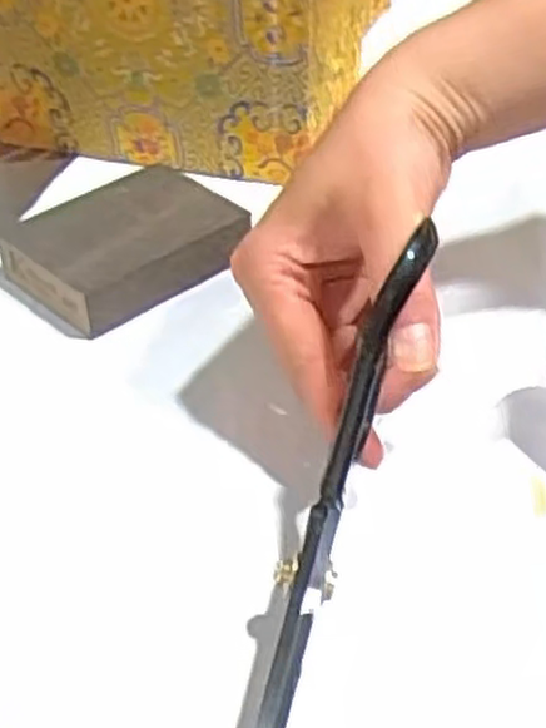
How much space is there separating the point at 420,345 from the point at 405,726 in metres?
0.125

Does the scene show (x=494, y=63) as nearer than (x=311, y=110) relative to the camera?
Yes

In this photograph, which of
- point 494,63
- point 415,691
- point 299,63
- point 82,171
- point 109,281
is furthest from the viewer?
point 82,171

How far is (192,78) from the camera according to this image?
20.00 inches

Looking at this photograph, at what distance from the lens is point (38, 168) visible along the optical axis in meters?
0.552

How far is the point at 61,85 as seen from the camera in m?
0.532

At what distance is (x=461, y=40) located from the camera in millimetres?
360

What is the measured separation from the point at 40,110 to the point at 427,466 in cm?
31.1

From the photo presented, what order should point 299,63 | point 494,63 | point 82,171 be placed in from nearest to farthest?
1. point 494,63
2. point 299,63
3. point 82,171

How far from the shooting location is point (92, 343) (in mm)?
433

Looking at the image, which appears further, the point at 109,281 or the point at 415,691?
the point at 109,281

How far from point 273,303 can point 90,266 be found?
120 mm

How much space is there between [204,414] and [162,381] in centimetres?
3.3

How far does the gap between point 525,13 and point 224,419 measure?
0.191 meters

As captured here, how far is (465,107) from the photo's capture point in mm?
360

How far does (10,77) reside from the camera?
539 mm

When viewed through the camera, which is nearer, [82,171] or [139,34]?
[139,34]

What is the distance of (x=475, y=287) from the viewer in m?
0.457

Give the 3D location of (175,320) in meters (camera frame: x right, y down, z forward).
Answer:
(-0.045, -0.020, 0.452)

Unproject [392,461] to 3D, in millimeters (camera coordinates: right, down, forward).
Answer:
(48, 39, 378)

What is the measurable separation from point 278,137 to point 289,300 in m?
0.197

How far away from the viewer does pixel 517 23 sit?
354mm

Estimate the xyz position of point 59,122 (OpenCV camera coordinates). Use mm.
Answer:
(-118, -134, 548)
